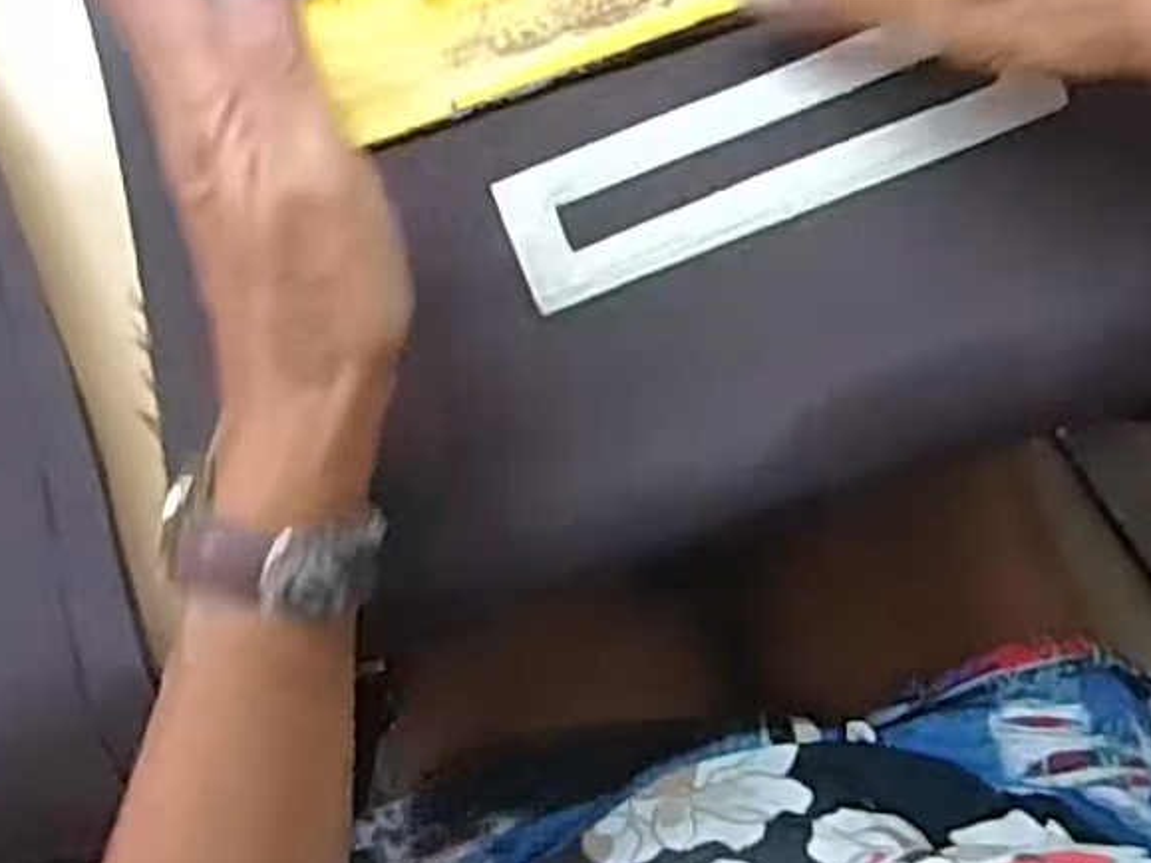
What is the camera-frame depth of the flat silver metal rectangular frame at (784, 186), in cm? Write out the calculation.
Opposite edges: (529, 296), (1061, 88)
True size across the line of sight ≈ 16.5 cm
Size in the image = √((1061 − 529)² + (296 − 88)²) = 571 px
Focal length ≈ 1210 px
Depth = focal length × true size ÷ size in the image = 1210 × 16.5 ÷ 571 = 35.0 cm
